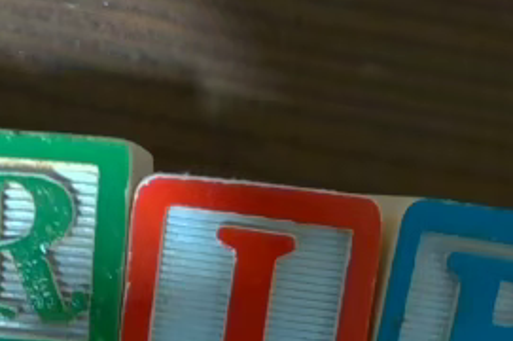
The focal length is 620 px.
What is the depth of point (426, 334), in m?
0.07
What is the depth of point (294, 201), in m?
0.07
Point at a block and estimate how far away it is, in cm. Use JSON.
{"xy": [254, 252], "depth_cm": 7.3}
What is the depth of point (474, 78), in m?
0.10
